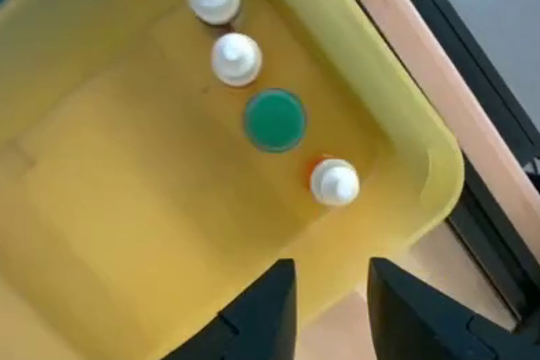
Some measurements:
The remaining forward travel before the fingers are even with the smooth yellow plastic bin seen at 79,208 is 0.088 meters.
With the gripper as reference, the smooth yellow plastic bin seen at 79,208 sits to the left.
